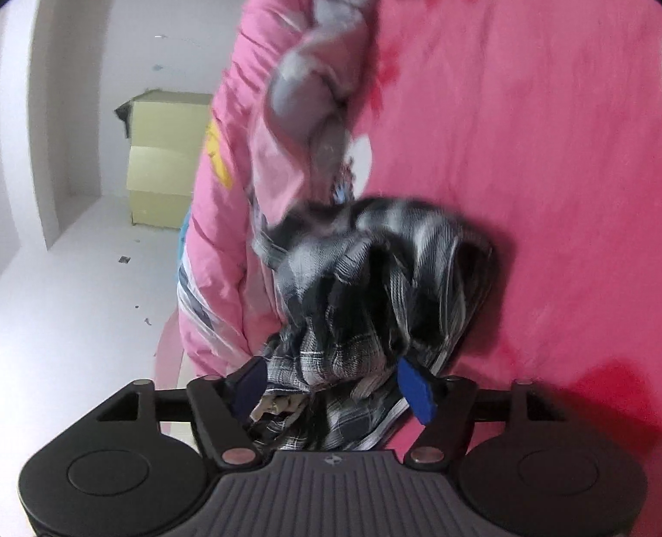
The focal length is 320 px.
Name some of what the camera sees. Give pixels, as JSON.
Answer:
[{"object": "black-and-white checked garment", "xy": [371, 293]}]

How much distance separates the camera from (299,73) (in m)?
0.380

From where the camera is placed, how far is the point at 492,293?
0.464 ft

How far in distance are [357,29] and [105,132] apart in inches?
108.41

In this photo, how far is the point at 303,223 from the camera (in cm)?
27.8

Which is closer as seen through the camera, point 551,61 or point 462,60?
point 551,61

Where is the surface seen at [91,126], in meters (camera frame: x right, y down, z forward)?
(-2.077, -1.271, 2.027)

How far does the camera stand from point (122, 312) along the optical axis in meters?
1.686

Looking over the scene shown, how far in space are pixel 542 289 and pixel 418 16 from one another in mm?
343

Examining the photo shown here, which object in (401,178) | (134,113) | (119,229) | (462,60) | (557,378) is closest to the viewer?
(557,378)

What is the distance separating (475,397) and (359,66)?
483mm

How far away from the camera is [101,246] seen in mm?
2037

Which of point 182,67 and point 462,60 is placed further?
point 182,67

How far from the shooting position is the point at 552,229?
0.110 metres

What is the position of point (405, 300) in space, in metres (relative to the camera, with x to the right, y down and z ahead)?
(0.033, 0.014, 0.142)

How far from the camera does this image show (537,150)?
0.397 feet

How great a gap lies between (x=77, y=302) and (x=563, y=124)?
232.4cm

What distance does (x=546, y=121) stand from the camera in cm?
11.5
